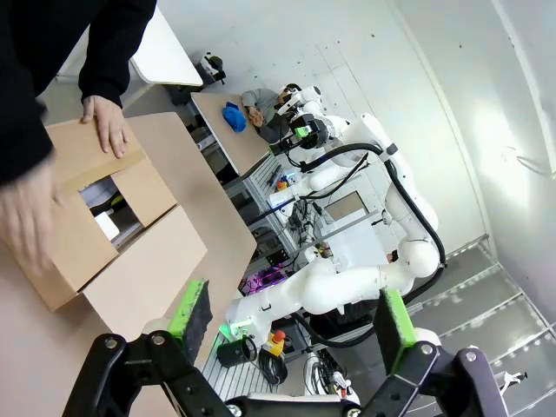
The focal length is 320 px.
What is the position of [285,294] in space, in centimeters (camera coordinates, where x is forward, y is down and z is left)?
(98.6, 26.0, -2.3)

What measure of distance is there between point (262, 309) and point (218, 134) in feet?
3.869

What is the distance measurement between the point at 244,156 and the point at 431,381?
200.2cm

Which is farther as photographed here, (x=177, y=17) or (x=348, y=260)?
(x=177, y=17)

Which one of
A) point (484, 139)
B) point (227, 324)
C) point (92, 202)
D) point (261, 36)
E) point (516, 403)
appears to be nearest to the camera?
point (92, 202)

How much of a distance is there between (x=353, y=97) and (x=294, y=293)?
279.8 centimetres

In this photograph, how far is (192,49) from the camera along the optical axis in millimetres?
3122

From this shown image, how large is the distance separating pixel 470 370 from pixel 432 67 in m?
3.572

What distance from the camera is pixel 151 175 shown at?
24.44 inches

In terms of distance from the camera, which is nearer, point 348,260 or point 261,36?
point 348,260

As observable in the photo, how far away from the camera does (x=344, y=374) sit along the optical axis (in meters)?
1.379

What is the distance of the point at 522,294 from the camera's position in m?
2.512

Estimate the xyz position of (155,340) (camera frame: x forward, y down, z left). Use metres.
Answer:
(0.097, 0.044, 0.042)

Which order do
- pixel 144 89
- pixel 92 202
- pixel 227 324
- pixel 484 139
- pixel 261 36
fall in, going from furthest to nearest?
pixel 261 36
pixel 484 139
pixel 144 89
pixel 227 324
pixel 92 202

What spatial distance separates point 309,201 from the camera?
291.8 cm

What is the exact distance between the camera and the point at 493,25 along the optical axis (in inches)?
55.08

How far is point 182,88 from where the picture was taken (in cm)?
290.6

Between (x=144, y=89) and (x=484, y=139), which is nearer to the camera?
(x=144, y=89)

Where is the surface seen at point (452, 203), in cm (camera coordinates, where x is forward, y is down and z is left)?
(349.2, -12.0, -214.6)

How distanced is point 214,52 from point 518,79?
116.07 inches

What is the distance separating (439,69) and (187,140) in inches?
111.36

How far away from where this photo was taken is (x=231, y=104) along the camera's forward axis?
2005 millimetres

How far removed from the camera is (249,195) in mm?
2008
